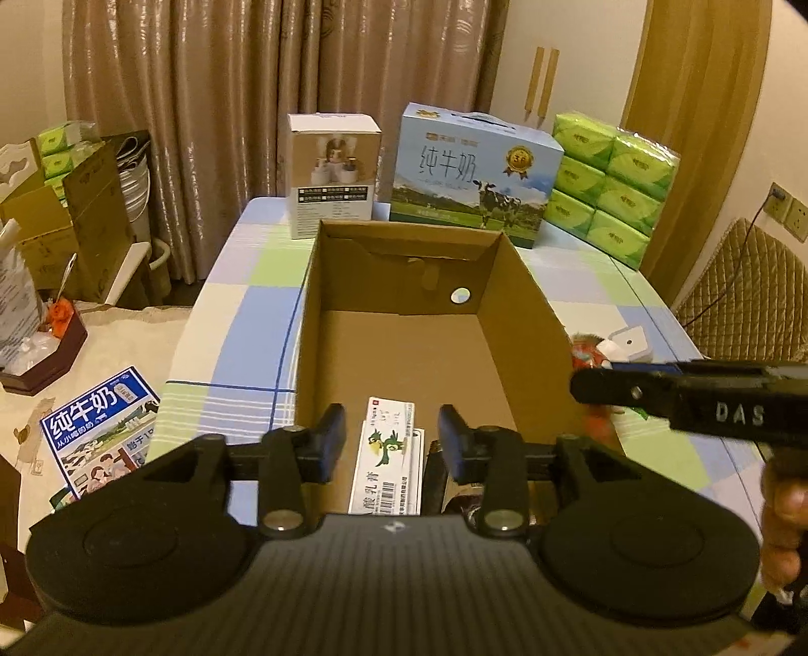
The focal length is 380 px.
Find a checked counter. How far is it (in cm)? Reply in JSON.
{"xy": [243, 323], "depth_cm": 43.7}
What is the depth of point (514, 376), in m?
0.383
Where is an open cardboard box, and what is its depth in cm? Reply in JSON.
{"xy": [525, 313], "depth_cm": 36.4}
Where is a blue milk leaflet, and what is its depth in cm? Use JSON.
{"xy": [101, 424], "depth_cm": 45.4}
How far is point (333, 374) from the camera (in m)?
0.398
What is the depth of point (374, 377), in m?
0.402
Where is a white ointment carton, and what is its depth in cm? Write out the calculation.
Pixel: (388, 465)
Opposite edges: (357, 455), (412, 458)
Size in the image = sqrt((412 - 357)^2 + (458 - 455)^2) = 55 px
Real size ≈ 4.2 cm
Depth = focal length * real size / size in the image = 380 * 4.2 / 55 = 29.0 cm
